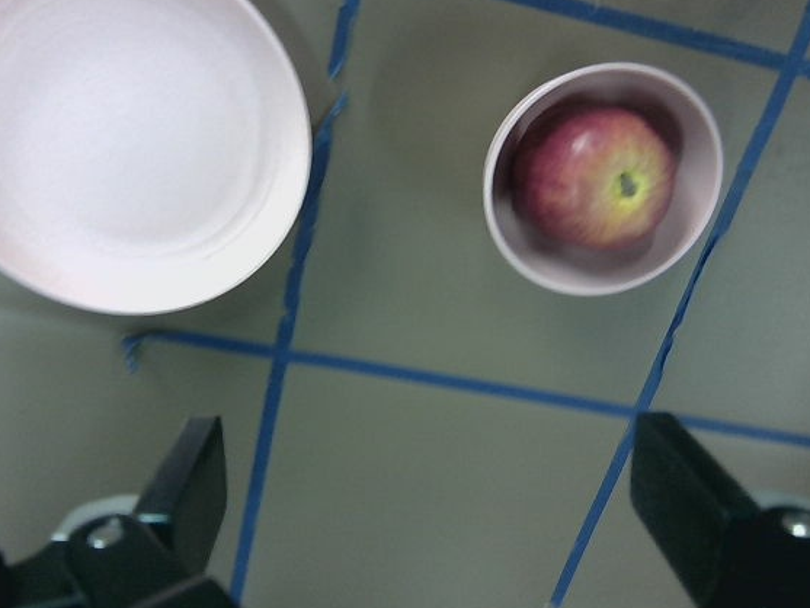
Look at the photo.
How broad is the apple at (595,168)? 7.6 centimeters
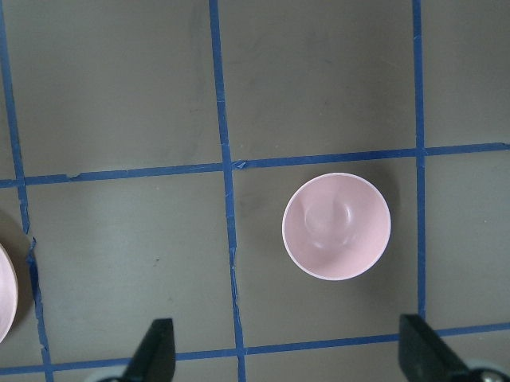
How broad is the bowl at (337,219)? 11.7 centimeters
